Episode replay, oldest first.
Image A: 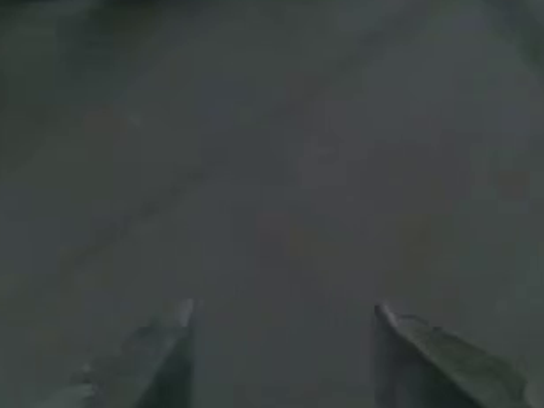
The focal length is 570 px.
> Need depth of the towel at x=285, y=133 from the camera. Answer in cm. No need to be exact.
18
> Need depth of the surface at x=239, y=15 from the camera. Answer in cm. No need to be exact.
19
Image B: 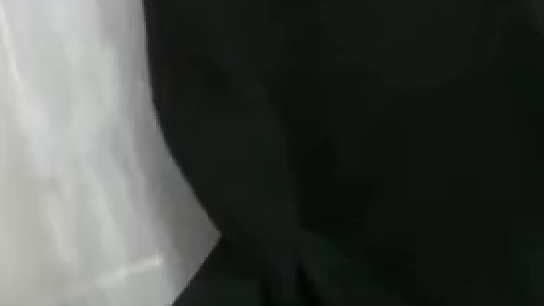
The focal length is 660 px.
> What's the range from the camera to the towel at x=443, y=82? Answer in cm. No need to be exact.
14
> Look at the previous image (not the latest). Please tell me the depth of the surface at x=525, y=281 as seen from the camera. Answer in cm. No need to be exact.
19
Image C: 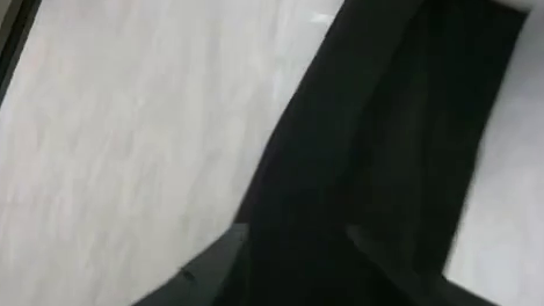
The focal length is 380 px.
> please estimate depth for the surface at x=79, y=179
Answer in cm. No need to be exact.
16
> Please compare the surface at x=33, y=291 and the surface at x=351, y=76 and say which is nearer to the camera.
surface at x=33, y=291
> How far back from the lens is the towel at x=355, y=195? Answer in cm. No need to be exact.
17
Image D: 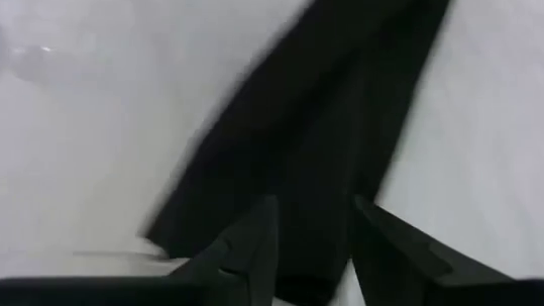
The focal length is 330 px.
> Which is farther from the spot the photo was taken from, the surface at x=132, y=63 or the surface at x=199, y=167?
surface at x=132, y=63
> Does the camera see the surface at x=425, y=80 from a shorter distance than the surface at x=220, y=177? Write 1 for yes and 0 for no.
0
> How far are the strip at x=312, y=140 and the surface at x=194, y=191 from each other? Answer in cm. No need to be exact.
6
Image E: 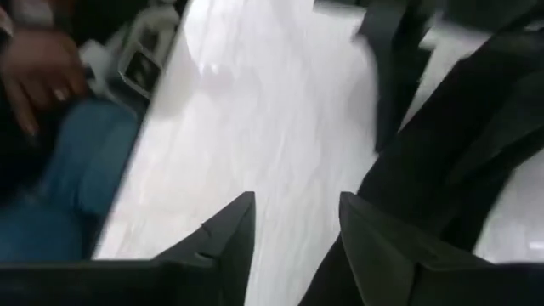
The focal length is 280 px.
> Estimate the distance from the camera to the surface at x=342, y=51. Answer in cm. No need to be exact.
23
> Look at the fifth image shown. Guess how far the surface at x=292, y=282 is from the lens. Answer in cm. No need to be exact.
17
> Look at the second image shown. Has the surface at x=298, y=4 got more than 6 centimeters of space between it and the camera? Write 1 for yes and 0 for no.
1
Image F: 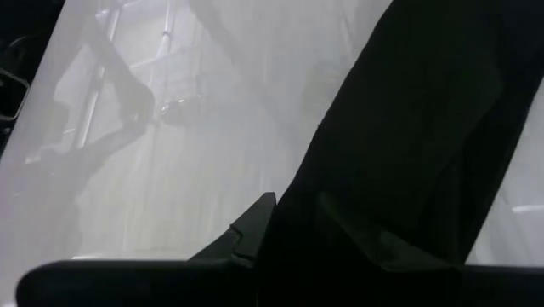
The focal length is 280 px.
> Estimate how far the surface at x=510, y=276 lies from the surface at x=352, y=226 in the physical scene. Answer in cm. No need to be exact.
4
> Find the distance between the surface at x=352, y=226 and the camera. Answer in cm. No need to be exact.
8
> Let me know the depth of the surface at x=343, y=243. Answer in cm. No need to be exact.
8
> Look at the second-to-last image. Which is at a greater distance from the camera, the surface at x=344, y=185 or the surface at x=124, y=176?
surface at x=124, y=176
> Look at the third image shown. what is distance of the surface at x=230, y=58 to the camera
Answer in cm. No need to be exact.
19
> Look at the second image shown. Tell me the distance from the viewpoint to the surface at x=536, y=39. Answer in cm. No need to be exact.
15
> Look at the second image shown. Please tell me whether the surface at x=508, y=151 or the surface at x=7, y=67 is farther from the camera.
surface at x=508, y=151
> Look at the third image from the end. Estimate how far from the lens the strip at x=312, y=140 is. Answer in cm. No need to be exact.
17
